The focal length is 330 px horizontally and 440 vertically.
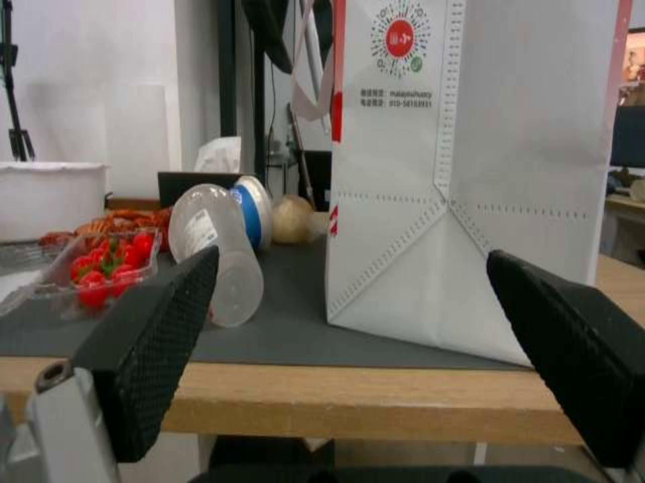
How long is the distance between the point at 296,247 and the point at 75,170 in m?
0.377

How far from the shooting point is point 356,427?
20.7 centimetres

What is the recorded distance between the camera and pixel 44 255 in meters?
0.420

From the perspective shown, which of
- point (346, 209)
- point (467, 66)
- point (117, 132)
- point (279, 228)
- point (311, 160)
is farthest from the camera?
point (311, 160)

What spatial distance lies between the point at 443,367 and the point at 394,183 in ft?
0.370

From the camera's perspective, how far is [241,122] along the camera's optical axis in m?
1.222

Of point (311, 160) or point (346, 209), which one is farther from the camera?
point (311, 160)

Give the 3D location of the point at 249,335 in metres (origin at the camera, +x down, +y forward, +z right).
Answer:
(0.060, 0.280, -0.064)

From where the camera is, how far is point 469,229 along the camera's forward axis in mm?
252

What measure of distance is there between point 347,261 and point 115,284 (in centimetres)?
22.3

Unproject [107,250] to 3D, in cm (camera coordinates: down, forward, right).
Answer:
(0.7, 38.5, -25.9)

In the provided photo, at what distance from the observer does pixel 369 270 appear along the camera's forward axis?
28.0 centimetres

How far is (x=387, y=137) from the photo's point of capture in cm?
26.2

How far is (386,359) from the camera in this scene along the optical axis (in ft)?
0.822

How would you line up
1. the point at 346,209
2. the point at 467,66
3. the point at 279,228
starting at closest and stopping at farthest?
the point at 467,66
the point at 346,209
the point at 279,228

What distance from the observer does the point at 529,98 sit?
224 mm

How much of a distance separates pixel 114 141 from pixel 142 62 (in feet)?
0.532

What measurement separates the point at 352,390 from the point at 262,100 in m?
1.354

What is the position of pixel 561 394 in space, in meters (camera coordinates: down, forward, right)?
(0.031, 0.088, 0.064)

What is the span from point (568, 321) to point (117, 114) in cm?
90.9

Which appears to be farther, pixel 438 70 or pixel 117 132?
pixel 117 132

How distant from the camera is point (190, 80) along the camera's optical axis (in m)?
0.865

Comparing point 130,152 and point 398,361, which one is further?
point 130,152
